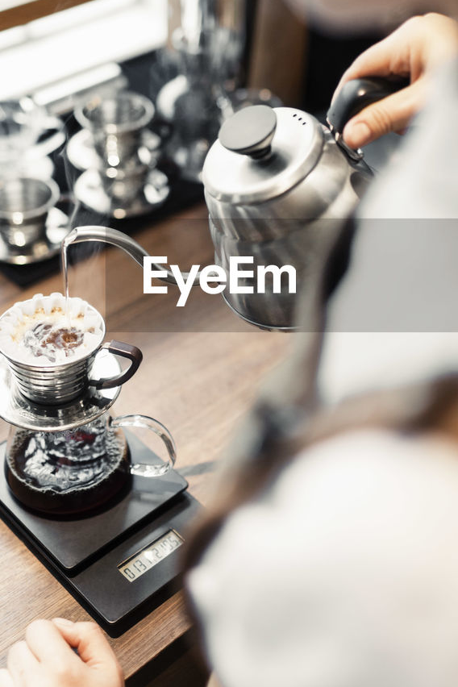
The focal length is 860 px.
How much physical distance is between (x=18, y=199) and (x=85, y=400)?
1.74 ft

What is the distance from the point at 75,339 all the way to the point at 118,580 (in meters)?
0.26

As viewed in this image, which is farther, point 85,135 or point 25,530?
point 85,135

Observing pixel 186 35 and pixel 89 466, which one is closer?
pixel 89 466

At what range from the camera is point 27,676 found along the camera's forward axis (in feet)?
2.55

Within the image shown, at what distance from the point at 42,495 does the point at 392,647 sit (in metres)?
0.64

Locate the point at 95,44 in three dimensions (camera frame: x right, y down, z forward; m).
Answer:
(-0.28, -0.63, 1.76)

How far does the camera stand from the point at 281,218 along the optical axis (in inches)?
26.4

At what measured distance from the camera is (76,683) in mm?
767

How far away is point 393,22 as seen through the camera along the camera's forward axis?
4.69 ft

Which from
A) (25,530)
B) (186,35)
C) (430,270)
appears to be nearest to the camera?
(430,270)

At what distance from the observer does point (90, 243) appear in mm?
1240

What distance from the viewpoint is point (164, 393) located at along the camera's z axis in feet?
3.75

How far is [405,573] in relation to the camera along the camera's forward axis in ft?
1.26

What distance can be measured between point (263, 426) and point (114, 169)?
2.67ft

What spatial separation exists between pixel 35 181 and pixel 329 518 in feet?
3.42

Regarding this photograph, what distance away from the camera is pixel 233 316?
126 centimetres

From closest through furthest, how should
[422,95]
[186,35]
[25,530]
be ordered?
1. [422,95]
2. [25,530]
3. [186,35]

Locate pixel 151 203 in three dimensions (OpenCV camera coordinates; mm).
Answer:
(-128, -231, 1404)

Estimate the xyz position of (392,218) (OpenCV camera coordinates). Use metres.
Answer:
(0.09, -0.07, 0.45)

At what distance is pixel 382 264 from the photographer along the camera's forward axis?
1.52 ft

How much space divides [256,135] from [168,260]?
2.26 ft

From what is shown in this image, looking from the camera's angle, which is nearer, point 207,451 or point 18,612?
point 18,612
